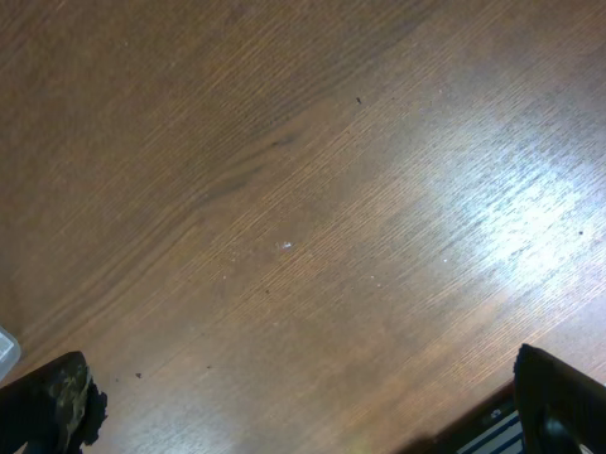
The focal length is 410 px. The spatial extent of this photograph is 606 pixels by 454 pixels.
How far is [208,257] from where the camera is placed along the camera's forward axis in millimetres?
327

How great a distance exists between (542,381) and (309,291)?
26.9cm

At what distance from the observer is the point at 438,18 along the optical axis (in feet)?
0.95

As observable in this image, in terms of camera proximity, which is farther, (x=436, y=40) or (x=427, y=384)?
(x=427, y=384)

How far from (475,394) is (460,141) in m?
0.24

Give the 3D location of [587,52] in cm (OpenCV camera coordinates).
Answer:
(20.9, -12.9, 30.6)

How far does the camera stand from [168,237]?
0.32m

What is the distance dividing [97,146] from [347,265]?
0.21 meters

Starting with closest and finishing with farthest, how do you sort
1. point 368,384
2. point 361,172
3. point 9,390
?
point 9,390 → point 361,172 → point 368,384

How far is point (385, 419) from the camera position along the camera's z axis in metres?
0.39

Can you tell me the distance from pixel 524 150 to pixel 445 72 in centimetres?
9.1

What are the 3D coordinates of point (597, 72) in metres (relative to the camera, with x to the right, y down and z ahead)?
(0.220, -0.116, 0.311)

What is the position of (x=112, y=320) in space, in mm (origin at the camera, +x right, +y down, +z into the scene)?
(-159, 79, 336)

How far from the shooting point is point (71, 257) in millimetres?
316

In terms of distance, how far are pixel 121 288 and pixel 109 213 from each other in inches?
2.49

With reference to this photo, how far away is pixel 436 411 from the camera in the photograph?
0.40 m

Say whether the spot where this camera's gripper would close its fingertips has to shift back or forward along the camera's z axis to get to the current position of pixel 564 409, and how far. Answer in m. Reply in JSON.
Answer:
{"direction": "back", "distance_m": 0.021}

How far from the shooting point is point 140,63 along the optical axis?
0.28m

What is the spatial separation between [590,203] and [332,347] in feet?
0.81

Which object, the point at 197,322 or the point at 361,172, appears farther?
the point at 197,322

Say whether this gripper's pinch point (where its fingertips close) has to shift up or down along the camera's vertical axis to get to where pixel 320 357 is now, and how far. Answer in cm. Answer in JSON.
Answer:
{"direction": "down", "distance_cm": 8.2}

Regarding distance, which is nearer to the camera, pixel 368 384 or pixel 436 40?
pixel 436 40

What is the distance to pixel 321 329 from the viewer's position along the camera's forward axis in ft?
1.17

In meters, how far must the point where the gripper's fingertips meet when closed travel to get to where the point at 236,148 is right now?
0.23

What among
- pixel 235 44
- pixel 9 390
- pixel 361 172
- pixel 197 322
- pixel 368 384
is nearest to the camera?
pixel 9 390

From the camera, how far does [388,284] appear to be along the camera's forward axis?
1.147 feet

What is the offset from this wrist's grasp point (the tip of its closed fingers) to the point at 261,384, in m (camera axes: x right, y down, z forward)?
(-0.033, 0.107, 0.274)
